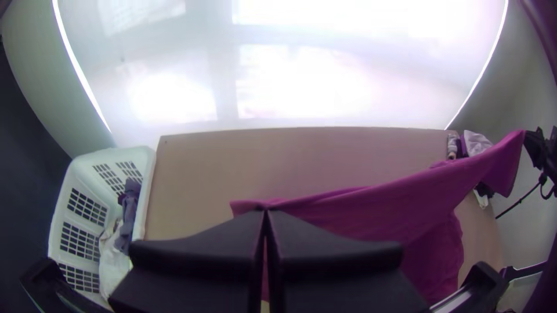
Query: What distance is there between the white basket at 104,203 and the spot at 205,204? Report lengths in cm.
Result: 54.6 cm
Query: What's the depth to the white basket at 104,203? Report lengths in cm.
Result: 59.5 cm
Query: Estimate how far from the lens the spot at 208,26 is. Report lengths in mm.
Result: 468 mm
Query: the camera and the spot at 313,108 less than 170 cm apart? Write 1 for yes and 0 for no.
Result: 1
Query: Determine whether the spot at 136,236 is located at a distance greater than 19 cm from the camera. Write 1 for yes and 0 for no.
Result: 1
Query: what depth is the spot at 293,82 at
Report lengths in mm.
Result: 659 mm
